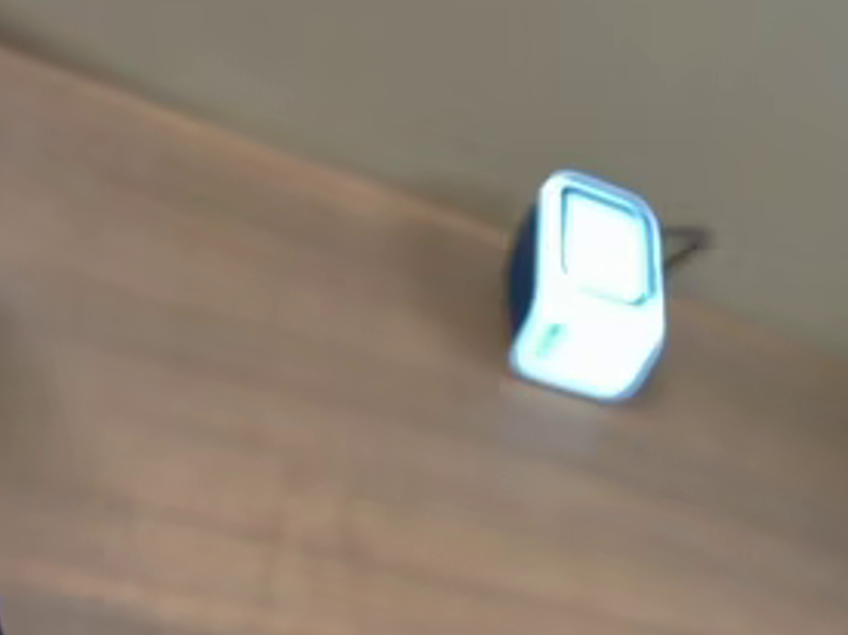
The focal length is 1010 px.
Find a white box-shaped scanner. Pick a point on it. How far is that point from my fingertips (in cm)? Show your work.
Where the fingertips would meet: at (493, 619), depth ≈ 9.5 cm
White box-shaped scanner: at (587, 288), depth ≈ 62.9 cm
Forward = object depth − fingertip depth = 62.9 − 9.5 = 53.4 cm
Right of the fingertips ≈ 5.4 cm
Down from the fingertips ≈ -2.0 cm
Straight-line distance = √(forward² + right² + down²) = √(53.4² + 5.4² + (-2.0)²) = 53.7 cm
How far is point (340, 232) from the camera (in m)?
0.670
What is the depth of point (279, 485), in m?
0.488
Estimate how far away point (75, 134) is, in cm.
61.8
